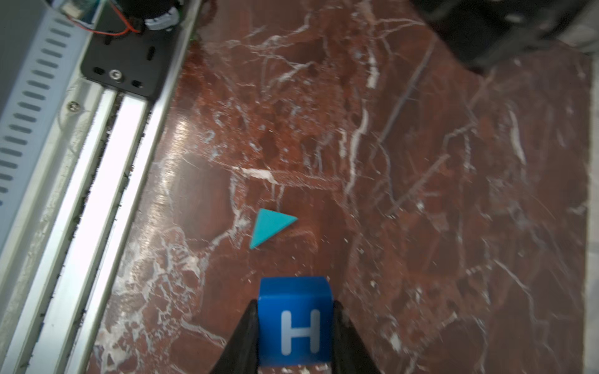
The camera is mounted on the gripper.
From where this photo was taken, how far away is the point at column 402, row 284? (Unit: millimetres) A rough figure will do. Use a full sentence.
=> Relative to the camera, the point at column 402, row 284 sits at a depth of 286 mm.
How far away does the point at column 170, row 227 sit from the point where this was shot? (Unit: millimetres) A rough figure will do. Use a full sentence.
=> The distance from the camera to the point at column 170, row 227 is 227 mm.
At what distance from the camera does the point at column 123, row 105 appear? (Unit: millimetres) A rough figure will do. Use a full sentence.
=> The depth of the point at column 123, row 105 is 226 mm.
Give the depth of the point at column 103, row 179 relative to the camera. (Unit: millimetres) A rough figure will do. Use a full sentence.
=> The camera is separated from the point at column 103, row 179 by 217 mm.
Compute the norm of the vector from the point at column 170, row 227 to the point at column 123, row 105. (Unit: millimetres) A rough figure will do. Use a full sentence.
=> The direct distance between the point at column 170, row 227 and the point at column 123, row 105 works out to 132 mm.
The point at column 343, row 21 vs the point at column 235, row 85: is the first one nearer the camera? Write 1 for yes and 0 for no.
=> 0
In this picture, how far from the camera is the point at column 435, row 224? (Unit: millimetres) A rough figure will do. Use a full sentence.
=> From the lens, the point at column 435, row 224 is about 305 mm away.
